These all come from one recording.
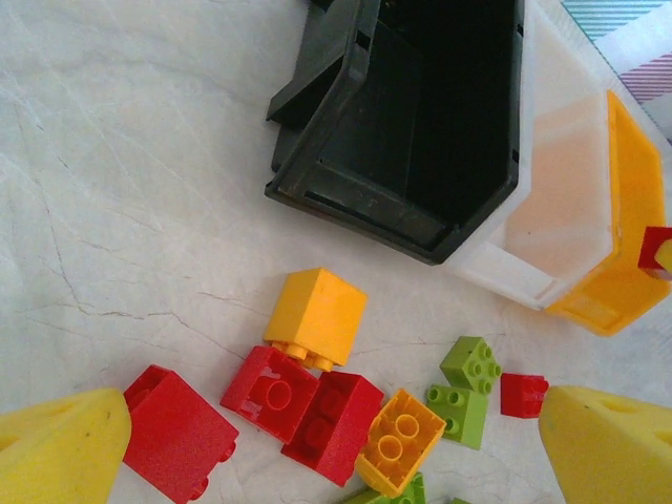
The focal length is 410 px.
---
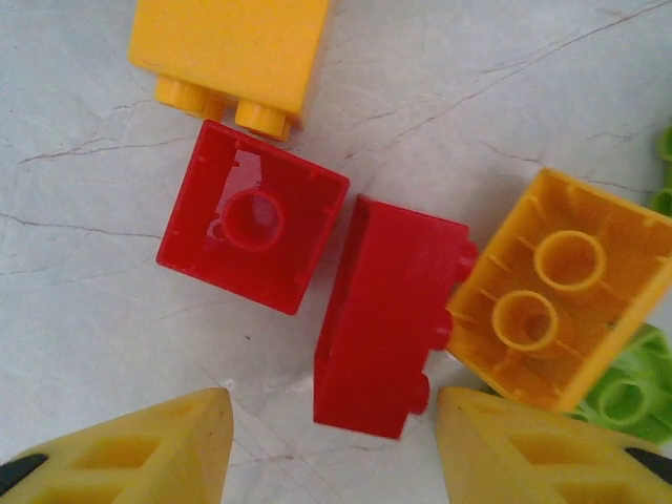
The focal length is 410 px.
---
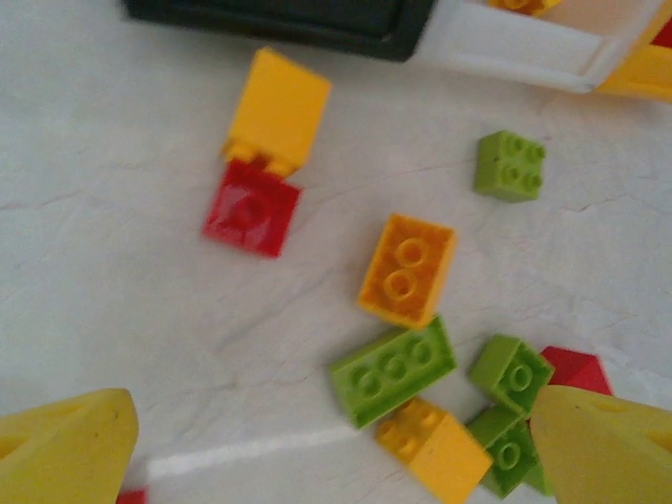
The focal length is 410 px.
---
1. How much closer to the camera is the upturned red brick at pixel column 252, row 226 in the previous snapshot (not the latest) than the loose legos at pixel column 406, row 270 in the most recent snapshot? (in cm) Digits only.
10.4
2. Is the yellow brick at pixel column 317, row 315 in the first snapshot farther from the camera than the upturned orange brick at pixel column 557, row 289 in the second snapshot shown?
Yes.
